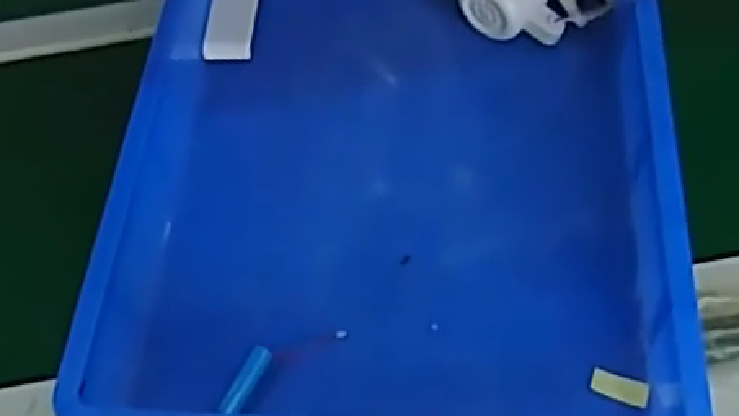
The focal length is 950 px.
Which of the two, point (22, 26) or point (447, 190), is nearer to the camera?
point (447, 190)

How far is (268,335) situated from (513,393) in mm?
161

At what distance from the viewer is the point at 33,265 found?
3.275 feet

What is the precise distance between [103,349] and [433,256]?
0.740 ft

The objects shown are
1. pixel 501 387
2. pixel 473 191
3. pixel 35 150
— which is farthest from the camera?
pixel 35 150

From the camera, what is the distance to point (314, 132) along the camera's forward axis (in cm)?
72.7

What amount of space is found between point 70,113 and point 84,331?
20.03 inches

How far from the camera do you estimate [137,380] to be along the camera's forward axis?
60.7cm

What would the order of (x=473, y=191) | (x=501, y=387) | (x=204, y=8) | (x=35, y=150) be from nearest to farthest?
(x=501, y=387) → (x=473, y=191) → (x=204, y=8) → (x=35, y=150)

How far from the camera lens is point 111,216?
2.016ft

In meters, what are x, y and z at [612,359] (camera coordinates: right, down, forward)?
(0.152, 0.094, 0.601)

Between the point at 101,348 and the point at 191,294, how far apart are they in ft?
0.26

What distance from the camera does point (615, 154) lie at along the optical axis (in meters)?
0.69

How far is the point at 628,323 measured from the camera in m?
0.62

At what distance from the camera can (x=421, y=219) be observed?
0.68 m

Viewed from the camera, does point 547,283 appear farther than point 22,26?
No

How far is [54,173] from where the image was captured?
1.01 m

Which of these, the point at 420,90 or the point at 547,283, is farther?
the point at 420,90

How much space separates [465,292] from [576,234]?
0.289 ft

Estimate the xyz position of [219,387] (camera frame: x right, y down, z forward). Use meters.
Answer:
(-0.094, 0.112, 0.603)

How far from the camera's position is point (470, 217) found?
0.67 metres

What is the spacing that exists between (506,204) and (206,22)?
29.0cm

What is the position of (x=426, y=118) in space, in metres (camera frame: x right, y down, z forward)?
(0.044, -0.069, 0.728)
